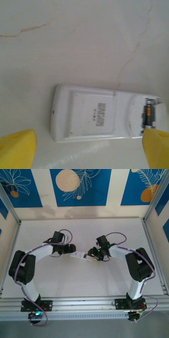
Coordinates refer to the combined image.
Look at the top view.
Operator: can u tell if the dark battery at (147, 116) is left or right of gripper
Robot: right
Operator: How far ahead of the fingertips is the dark battery at (147, 116), measured along the gripper's pointing direction? Measure in inches. A rough figure will do.
Robot: 3
Operator: How distant is the white remote control at (94, 114) from the gripper fingertips? Measure in inches. A rough figure will do.
Robot: 2
